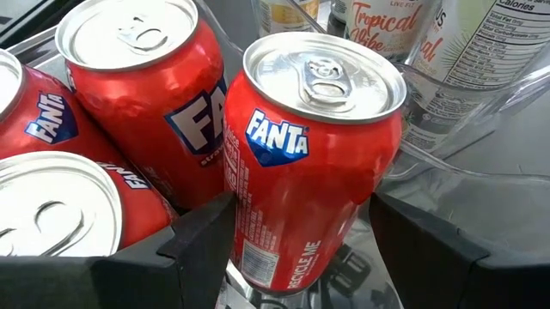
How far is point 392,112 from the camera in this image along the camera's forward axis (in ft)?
0.25

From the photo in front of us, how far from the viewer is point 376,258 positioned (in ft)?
0.60

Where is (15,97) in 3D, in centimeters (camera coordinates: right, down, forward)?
(-8.6, -2.0, 9.1)

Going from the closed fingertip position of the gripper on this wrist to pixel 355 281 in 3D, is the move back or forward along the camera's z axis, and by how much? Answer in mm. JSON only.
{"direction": "forward", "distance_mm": 66}

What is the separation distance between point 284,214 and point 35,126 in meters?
0.09

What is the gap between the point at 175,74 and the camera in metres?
0.10

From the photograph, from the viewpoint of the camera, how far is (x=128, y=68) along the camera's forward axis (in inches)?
3.78

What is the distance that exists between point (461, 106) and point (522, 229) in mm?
106

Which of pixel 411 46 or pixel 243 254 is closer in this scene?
pixel 243 254

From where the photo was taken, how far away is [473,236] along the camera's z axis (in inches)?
2.71

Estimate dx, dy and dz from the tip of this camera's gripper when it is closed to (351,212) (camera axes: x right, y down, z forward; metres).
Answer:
(0.015, 0.000, -0.014)

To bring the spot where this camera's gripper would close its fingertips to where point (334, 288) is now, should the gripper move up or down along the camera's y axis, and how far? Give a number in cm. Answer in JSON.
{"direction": "down", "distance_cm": 6.3}

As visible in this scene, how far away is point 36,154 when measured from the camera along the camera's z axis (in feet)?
0.24

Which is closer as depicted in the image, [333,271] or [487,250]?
[487,250]

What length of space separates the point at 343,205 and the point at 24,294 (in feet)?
0.25

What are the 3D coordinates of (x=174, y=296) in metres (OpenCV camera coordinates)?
(-0.022, 0.030, 0.059)

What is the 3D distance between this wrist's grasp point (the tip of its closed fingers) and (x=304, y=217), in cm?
1.9

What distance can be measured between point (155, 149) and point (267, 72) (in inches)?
2.65

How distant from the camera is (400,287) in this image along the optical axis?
3.32 inches

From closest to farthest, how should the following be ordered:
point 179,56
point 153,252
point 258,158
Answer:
point 153,252 → point 258,158 → point 179,56

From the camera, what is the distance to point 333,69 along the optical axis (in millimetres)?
88

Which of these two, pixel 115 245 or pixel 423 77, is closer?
pixel 115 245

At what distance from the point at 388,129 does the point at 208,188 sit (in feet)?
0.36

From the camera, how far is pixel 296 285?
127 mm

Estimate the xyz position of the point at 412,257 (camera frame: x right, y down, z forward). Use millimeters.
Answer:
(37, 28, 77)

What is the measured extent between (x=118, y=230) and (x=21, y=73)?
0.249 feet

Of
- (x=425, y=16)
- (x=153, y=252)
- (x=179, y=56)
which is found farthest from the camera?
(x=425, y=16)
